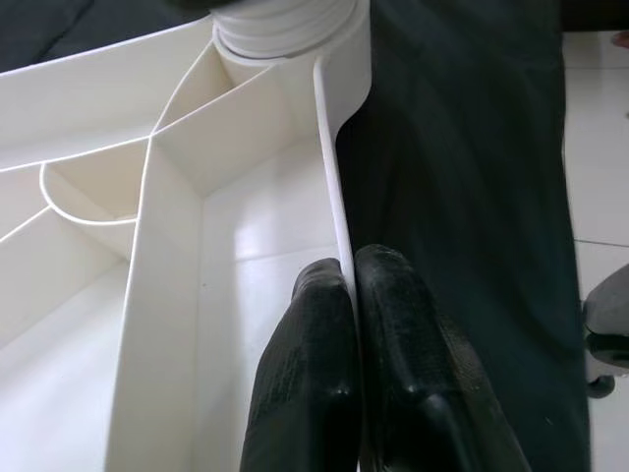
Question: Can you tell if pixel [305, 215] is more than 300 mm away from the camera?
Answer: No.

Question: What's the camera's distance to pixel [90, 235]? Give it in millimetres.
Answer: 163

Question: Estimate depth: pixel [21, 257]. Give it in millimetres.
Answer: 153

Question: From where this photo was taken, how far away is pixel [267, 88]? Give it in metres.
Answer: 0.157

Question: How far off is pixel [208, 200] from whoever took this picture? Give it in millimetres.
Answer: 173

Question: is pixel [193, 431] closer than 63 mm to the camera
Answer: No.

